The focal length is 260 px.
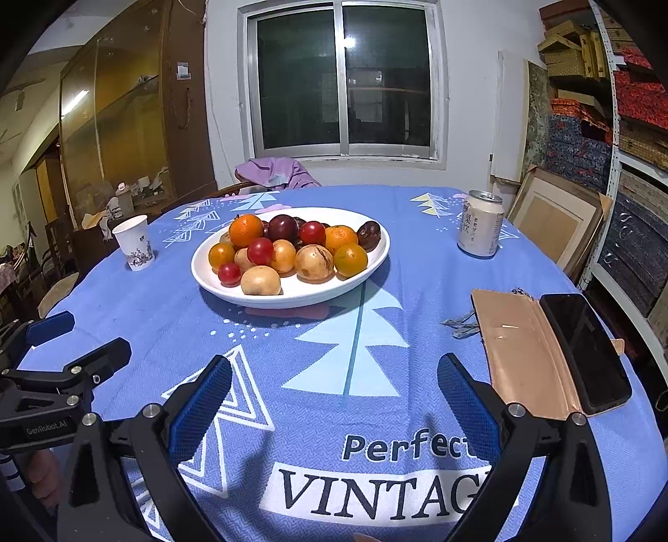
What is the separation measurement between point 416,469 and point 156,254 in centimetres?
51.5

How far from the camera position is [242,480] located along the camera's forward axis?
0.400 ft

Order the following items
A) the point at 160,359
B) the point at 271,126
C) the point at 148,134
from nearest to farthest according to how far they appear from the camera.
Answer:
1. the point at 160,359
2. the point at 148,134
3. the point at 271,126

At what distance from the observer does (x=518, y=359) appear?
17.9 centimetres

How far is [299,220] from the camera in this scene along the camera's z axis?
0.359 metres

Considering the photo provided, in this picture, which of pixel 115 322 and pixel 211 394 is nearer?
pixel 211 394

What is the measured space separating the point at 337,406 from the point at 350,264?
0.493ft

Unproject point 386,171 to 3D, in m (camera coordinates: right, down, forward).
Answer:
(0.290, -0.642, 1.340)

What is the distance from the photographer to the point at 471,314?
0.786 feet

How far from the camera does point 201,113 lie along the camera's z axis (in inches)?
43.43

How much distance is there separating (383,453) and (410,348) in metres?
0.097

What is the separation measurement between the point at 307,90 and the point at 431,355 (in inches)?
62.96

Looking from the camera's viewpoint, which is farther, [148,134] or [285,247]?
[148,134]

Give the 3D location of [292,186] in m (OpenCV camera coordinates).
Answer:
(-0.192, -0.441, 1.092)

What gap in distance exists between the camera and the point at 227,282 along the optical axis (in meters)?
0.279

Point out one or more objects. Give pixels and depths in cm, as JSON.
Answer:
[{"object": "plate", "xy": [292, 298], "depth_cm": 22.2}, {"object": "tan case", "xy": [522, 350], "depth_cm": 18.6}]

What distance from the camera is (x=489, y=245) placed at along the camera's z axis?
325 millimetres

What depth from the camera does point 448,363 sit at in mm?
101
